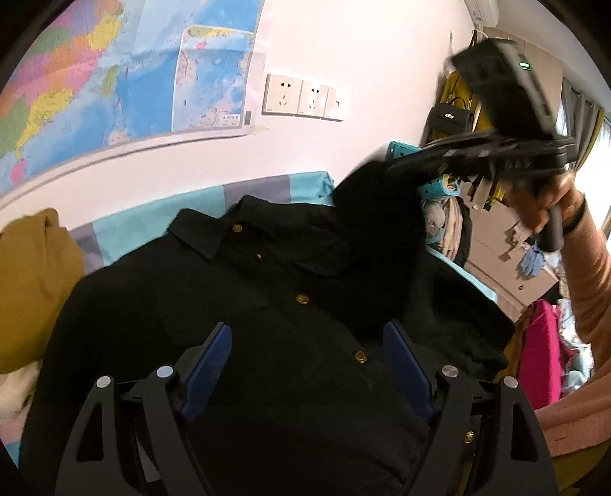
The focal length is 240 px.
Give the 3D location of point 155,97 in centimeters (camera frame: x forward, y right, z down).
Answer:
(21.9, -21.5, -23.3)

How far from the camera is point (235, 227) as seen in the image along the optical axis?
31.8cm

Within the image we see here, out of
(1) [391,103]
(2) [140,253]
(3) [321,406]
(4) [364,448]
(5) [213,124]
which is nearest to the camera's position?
(4) [364,448]

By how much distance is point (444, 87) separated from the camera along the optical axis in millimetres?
712

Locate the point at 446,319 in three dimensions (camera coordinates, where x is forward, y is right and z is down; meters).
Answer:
(0.265, 0.187, 0.078)

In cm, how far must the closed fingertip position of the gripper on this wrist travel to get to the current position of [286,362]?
7.8

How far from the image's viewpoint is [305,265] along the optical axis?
0.979 feet

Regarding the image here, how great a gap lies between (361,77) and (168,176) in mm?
513

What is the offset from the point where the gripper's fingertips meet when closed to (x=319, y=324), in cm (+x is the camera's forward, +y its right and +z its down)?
(10.1, 1.3, 3.0)

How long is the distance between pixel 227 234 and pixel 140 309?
159mm

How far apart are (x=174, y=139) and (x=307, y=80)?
0.923 feet

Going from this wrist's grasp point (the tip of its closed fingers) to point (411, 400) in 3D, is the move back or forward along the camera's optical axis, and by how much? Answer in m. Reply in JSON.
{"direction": "back", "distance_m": 0.060}

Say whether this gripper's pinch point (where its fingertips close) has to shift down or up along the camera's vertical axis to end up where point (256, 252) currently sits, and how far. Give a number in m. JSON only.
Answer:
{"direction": "up", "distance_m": 0.046}

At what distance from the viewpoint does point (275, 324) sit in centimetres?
21.8

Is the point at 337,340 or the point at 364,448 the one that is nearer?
the point at 364,448

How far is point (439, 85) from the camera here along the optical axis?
0.728 meters

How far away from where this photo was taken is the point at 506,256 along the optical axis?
1.440m

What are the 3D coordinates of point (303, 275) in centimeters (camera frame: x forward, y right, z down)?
(28.6, -0.5, 1.9)

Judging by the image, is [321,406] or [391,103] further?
[391,103]

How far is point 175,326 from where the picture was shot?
0.190 meters

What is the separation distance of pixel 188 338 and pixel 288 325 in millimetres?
98

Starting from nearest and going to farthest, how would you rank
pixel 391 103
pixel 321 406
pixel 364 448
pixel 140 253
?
1. pixel 364 448
2. pixel 321 406
3. pixel 140 253
4. pixel 391 103

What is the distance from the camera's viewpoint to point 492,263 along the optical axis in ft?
5.153

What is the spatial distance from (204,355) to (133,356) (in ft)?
0.470

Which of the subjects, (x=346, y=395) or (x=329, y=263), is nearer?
(x=346, y=395)

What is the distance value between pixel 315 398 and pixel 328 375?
0.085 feet

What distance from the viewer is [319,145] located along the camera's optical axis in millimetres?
501
